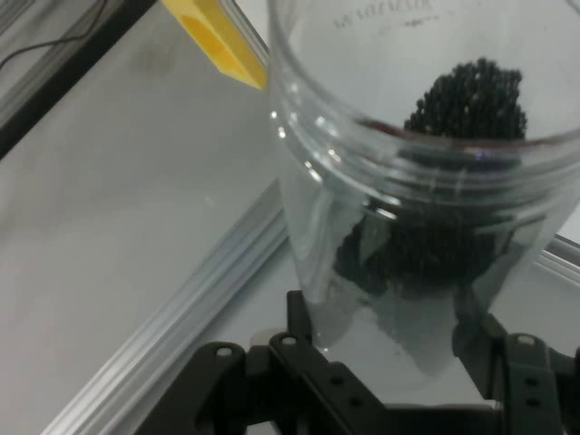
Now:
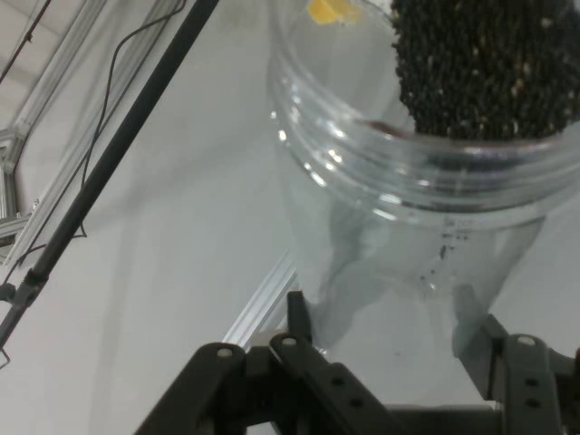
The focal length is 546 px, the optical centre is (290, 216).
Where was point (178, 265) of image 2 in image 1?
[34, 308]
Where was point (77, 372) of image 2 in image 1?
out of view
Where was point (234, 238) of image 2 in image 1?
[105, 285]
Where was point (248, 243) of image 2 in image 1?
[120, 292]
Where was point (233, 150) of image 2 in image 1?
[121, 192]
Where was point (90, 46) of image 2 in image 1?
out of view
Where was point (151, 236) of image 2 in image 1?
[10, 272]
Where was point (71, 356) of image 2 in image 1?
out of view
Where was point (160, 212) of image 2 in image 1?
[26, 246]
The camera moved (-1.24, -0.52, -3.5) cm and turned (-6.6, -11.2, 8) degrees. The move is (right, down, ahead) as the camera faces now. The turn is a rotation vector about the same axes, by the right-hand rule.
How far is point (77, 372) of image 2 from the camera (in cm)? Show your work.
Match in image 1: out of view, so can't triangulate
Depth ≈ 136.4 cm
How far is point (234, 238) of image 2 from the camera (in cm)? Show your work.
Match in image 1: (105, 285)
Lens distortion: small
Without the rotation = (105, 285) rotated by (6.6, 11.2, -8) degrees = (225, 237)
Parallax in x = 225 - 234 = -9 px, too small to triangulate
Depth ≈ 119.1 cm
